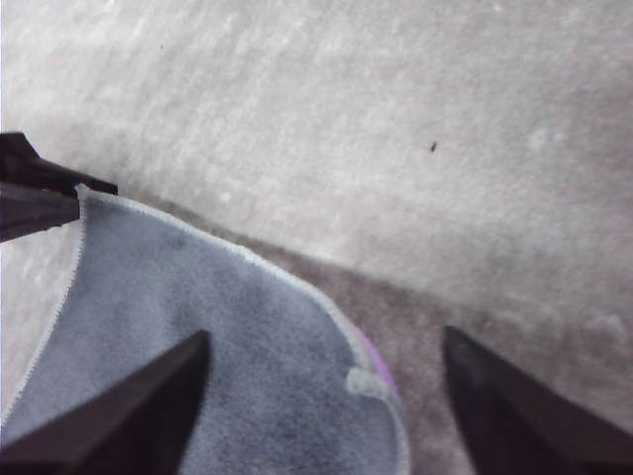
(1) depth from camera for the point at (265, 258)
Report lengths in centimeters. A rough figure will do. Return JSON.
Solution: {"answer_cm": 20}
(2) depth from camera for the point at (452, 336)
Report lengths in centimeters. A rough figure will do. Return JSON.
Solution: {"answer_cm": 12}
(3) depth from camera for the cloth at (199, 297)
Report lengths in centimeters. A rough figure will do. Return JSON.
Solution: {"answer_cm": 22}
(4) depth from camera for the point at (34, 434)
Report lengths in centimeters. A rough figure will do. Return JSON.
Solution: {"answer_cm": 7}
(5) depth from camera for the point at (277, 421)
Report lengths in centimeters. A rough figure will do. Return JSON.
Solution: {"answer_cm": 17}
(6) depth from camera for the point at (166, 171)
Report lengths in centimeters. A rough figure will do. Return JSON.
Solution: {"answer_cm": 27}
